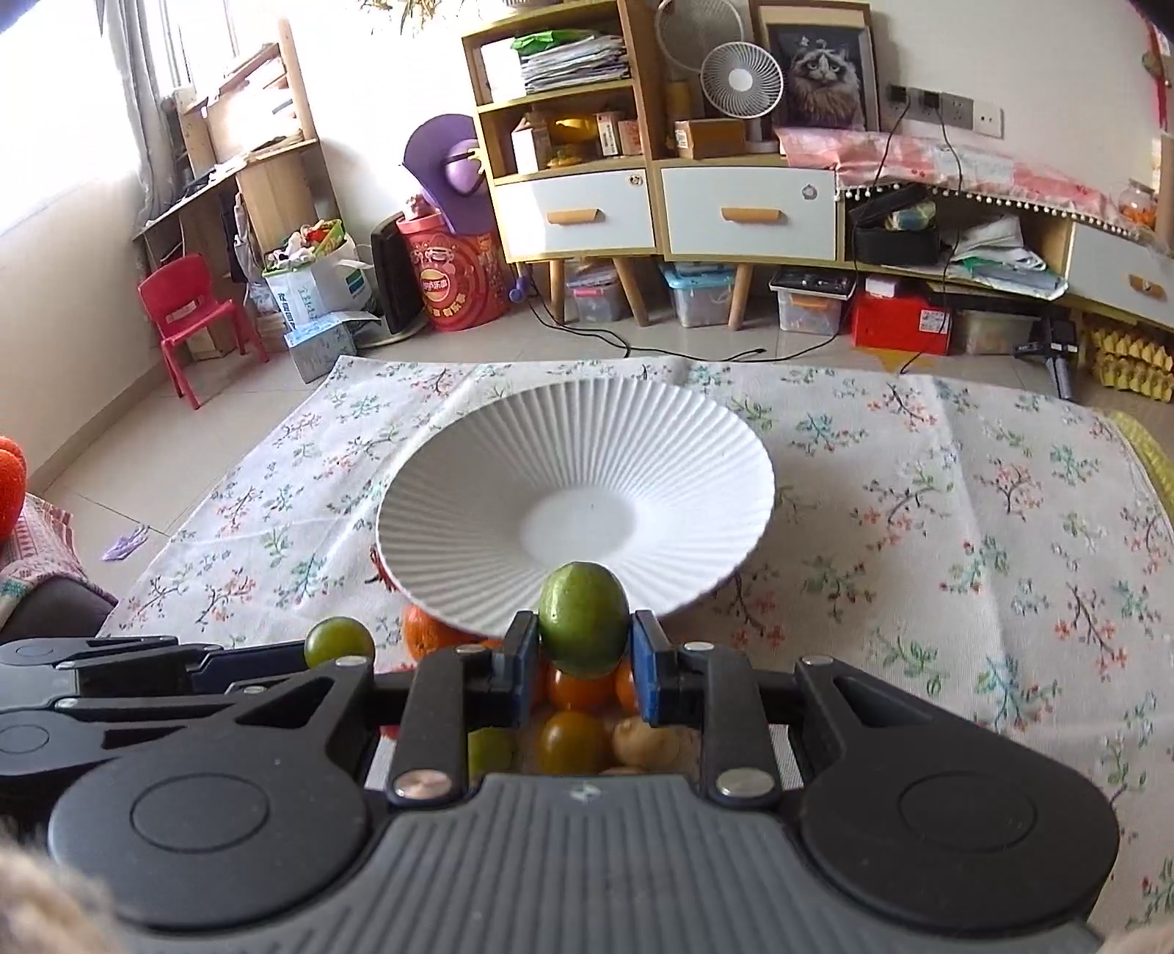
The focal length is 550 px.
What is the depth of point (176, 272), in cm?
146.9
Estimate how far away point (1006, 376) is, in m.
0.91
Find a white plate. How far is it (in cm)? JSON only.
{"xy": [642, 478], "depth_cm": 32.1}
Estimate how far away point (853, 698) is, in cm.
7.7
